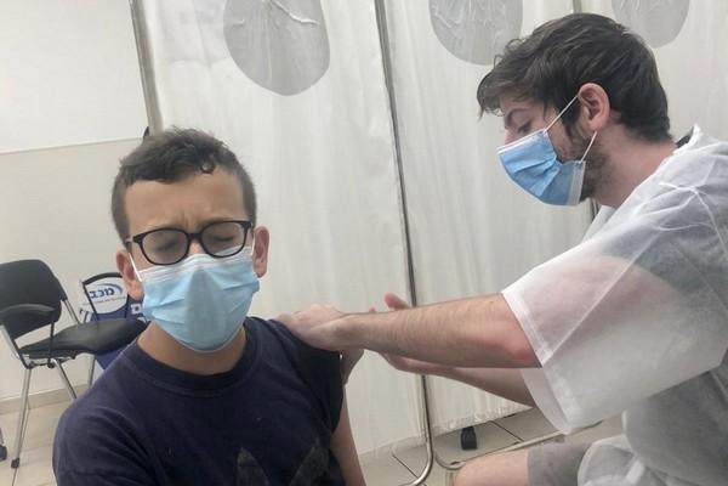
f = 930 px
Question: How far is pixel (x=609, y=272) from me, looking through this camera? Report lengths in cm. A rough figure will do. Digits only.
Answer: 90

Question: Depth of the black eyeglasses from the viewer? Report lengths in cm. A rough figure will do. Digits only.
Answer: 94

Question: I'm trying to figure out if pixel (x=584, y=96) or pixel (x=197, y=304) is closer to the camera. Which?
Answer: pixel (x=197, y=304)

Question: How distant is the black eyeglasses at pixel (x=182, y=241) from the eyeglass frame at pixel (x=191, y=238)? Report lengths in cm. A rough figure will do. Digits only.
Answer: 1

